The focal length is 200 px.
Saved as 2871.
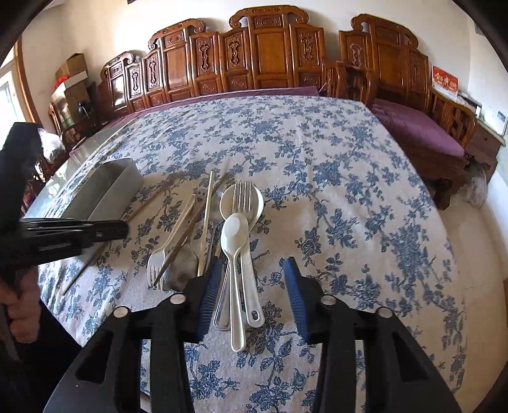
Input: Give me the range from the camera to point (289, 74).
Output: 102 centimetres
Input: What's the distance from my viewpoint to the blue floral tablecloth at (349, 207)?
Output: 24 centimetres
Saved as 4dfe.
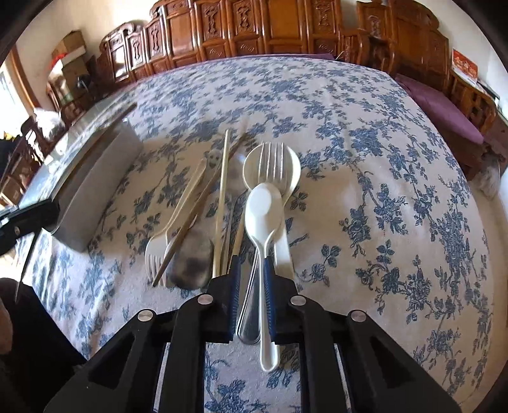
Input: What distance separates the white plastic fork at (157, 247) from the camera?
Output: 15 centimetres
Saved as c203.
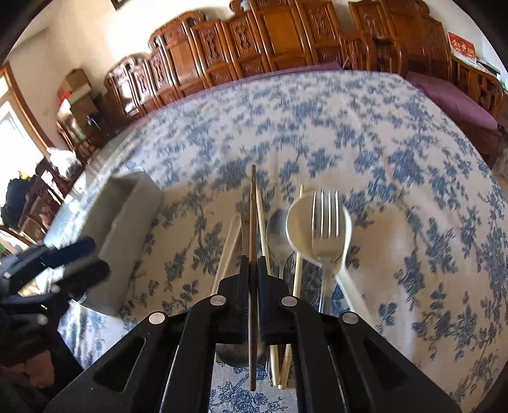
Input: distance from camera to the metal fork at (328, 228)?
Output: 16 centimetres
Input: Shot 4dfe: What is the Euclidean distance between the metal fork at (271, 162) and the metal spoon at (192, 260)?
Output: 12 centimetres
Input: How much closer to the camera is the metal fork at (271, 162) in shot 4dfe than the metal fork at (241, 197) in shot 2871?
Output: 7 centimetres
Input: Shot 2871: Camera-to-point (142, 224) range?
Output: 27 centimetres
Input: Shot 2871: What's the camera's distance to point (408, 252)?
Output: 19 centimetres
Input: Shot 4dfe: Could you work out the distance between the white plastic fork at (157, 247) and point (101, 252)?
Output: 10 centimetres
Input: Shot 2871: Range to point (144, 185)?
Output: 34 centimetres
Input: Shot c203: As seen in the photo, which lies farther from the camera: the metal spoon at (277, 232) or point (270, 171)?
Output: point (270, 171)
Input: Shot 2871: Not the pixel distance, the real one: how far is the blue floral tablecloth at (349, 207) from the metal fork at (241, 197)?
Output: 15 centimetres
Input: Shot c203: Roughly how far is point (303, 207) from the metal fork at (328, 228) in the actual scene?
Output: 3 centimetres
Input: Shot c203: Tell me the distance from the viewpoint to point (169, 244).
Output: 22 centimetres
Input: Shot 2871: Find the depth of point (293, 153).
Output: 34 centimetres
